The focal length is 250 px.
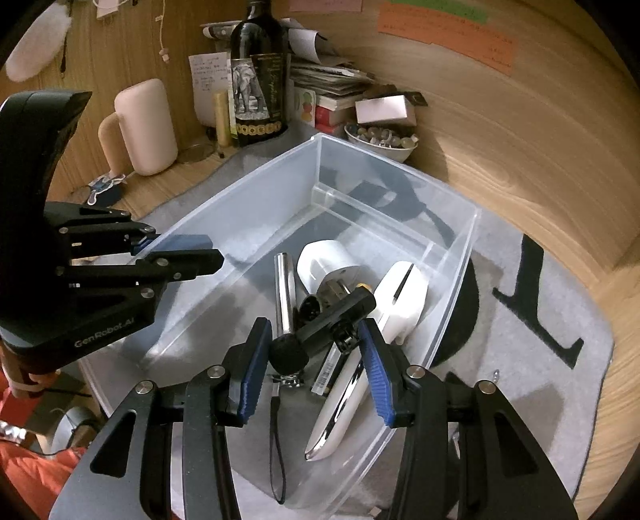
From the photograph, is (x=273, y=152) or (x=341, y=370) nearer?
(x=341, y=370)

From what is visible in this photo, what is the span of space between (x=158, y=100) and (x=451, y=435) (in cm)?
50.5

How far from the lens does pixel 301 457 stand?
0.12 meters

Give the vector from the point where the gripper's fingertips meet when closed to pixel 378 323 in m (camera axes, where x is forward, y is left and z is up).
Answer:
(0.019, -0.040, 0.000)

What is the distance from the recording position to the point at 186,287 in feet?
0.64

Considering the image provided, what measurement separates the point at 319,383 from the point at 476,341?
0.15 meters

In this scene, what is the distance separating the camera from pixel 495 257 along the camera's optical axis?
0.23 meters

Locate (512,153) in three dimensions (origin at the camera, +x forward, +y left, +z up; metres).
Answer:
(0.242, -0.288, 0.163)

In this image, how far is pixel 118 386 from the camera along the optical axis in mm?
134

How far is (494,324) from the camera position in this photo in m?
0.18

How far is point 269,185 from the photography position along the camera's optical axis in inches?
7.63

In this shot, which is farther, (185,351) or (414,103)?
(414,103)

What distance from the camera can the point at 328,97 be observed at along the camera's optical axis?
0.28 metres

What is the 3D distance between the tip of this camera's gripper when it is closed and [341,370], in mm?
34

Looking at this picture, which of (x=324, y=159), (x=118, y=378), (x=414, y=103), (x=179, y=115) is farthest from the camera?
(x=179, y=115)

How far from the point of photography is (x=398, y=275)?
0.16 metres

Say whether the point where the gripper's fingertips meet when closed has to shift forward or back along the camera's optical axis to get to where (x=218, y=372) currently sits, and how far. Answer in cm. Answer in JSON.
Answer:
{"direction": "back", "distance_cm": 5.3}

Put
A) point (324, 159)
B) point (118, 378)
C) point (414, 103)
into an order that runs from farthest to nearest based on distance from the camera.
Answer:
point (414, 103) > point (324, 159) > point (118, 378)

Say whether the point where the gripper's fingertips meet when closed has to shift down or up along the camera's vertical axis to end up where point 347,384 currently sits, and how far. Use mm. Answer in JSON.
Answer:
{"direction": "down", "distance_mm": 29}

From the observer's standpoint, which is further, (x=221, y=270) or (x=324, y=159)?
(x=324, y=159)

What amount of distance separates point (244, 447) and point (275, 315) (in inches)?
4.02

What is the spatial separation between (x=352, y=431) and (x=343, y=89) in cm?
37.1

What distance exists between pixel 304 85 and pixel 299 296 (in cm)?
28.3

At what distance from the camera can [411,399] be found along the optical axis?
6.8cm

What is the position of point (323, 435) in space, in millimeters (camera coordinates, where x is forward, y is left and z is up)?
(111, -5, -92)

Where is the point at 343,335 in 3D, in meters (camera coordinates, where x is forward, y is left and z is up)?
(0.117, -0.014, -0.034)

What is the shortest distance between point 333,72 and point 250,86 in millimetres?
111
